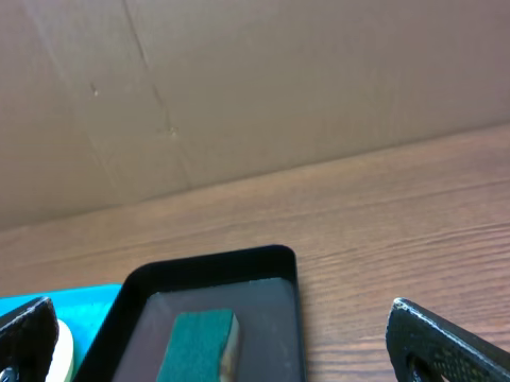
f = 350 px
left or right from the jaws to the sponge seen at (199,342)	left
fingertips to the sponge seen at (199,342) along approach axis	5 inches
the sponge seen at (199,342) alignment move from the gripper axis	1 inch left and 6 inches down
